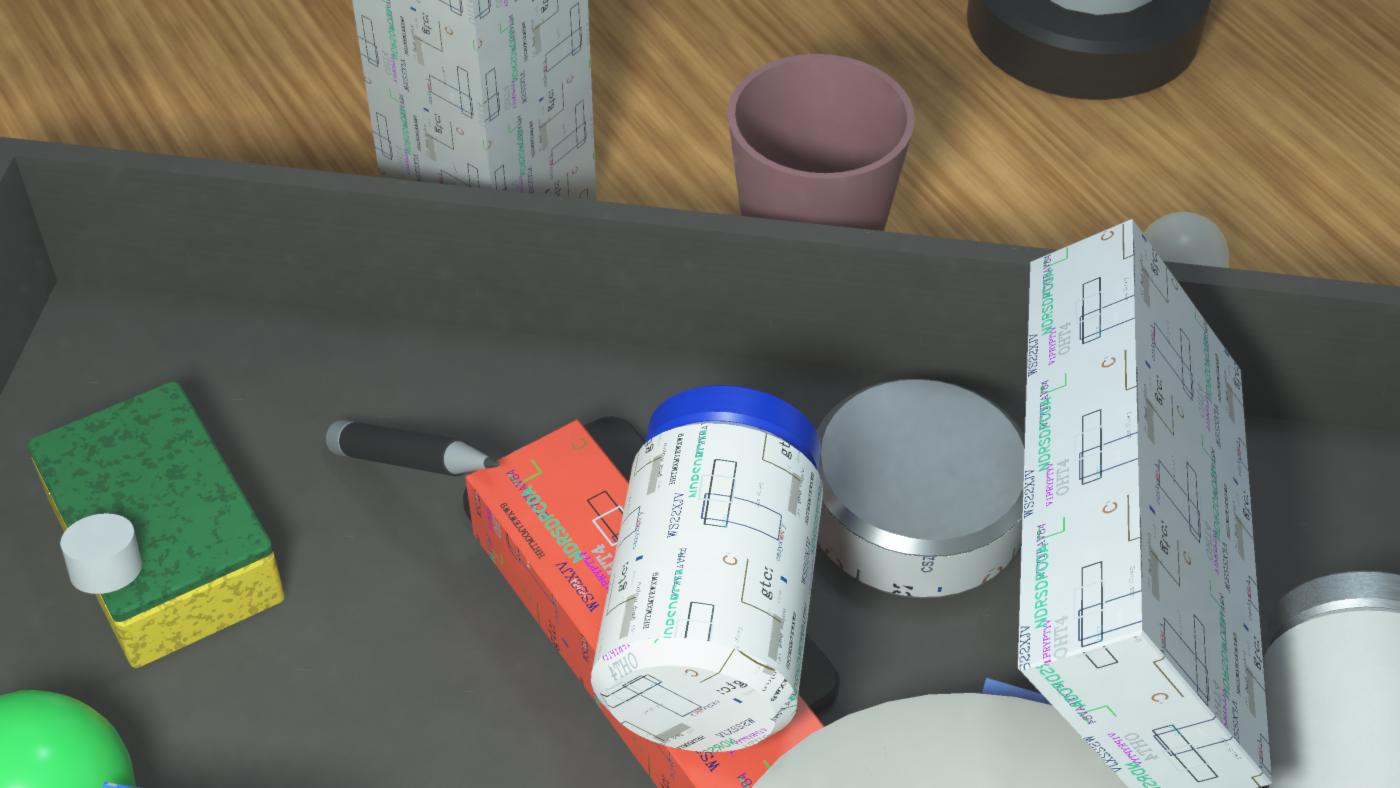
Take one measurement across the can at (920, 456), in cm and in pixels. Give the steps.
True size: about 8.7 cm
Endpoints: (920, 379), (920, 597)
Size in pixels = 597 - 379 = 218 px
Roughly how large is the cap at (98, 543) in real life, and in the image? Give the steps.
True size: about 2.8 cm
Endpoints: (92, 516), (110, 591)
Size in pixels = sqrt((110 - 92)^2 + (591 - 516)^2) = 77 px
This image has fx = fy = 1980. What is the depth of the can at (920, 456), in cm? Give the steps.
Distance from the camera = focal length * true size / size in pixels = 1980 * 8.7 / 218 = 79.0 cm
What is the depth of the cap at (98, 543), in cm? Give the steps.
Distance from the camera = focal length * true size / size in pixels = 1980 * 2.8 / 77 = 72.0 cm
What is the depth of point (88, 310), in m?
0.83
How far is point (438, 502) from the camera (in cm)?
76.9
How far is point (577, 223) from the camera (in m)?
0.77
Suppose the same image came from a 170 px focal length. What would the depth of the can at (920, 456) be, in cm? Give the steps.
Distance from the camera = focal length * true size / size in pixels = 170 * 8.7 / 218 = 6.8 cm
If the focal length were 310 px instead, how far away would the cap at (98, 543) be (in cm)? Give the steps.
Distance from the camera = focal length * true size / size in pixels = 310 * 2.8 / 77 = 11.3 cm
